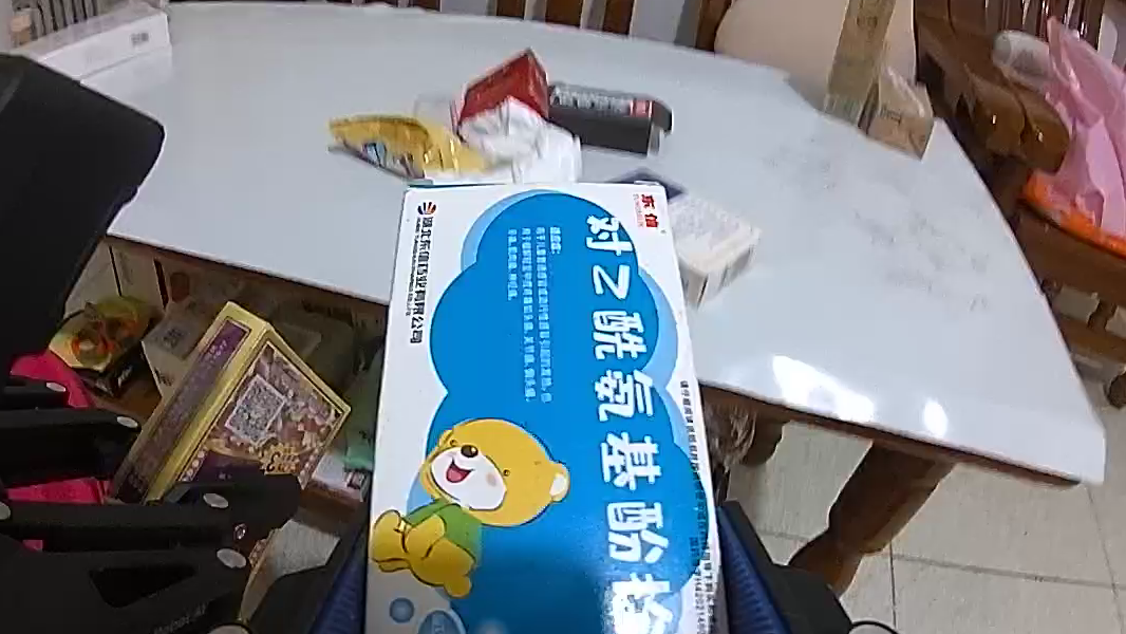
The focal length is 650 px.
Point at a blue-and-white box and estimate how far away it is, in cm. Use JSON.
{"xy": [544, 595], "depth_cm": 9.7}
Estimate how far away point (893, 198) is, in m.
0.413
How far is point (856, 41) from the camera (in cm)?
46.1
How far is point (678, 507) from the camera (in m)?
0.105
